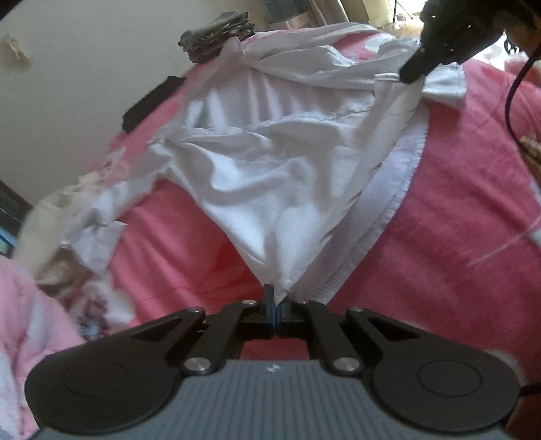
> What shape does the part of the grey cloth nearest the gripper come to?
It narrows to a point, roughly like a V.
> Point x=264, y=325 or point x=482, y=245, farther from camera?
point x=482, y=245
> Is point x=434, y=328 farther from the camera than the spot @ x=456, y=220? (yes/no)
no
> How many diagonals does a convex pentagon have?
Five diagonals
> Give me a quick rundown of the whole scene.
A gripper with dark jaws is at a piece of crumpled grey fabric lying on a reddish-pink covered surface. Another dark device is at the top right by the other end of the fabric. There's more pale and pink material along the left side.
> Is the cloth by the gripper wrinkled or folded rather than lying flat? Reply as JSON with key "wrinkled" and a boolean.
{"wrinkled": true}
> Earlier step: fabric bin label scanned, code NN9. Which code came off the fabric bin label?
NN9
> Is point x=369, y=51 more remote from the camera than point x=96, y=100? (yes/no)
no
